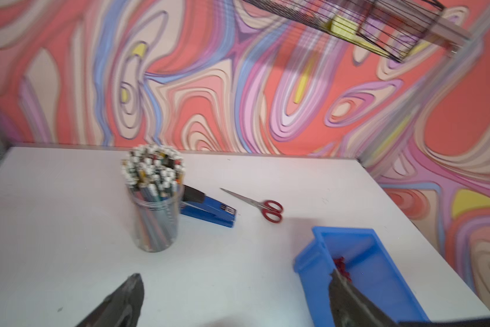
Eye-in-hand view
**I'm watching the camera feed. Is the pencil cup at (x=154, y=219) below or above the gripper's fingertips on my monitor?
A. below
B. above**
B

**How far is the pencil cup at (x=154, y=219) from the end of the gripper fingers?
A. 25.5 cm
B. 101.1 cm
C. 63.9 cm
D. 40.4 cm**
A

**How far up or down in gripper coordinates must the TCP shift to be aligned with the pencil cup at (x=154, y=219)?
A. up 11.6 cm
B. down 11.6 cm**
B

